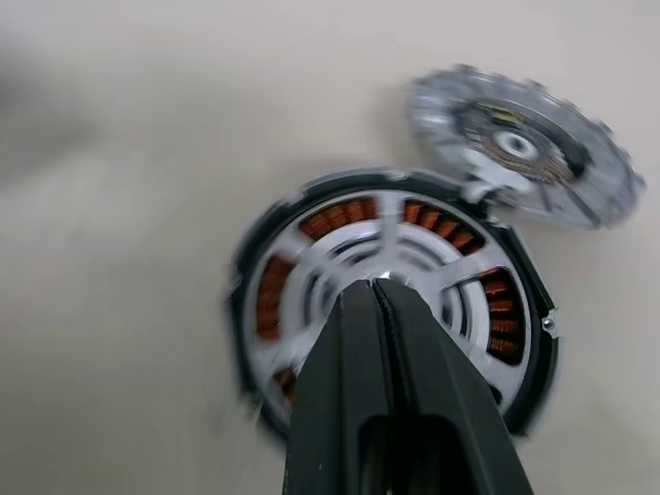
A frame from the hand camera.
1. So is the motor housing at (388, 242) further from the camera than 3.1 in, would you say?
yep
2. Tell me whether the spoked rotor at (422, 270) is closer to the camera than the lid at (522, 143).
yep
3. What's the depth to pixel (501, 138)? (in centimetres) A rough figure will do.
16 cm
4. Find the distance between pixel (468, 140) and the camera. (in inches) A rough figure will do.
6 in
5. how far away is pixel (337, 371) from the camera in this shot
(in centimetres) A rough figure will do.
6 cm
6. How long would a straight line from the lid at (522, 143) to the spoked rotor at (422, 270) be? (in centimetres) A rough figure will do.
8 cm
